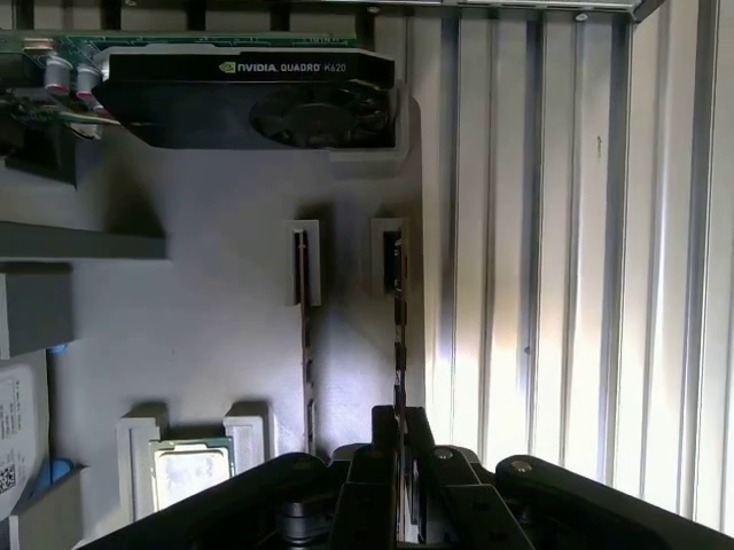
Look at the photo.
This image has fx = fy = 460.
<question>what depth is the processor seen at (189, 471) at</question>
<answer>Roughly 19.8 centimeters.</answer>
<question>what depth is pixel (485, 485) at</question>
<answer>Roughly 9.8 centimeters.</answer>
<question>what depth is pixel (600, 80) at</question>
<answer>Roughly 20.9 centimeters.</answer>
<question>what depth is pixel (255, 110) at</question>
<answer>Roughly 14.7 centimeters.</answer>
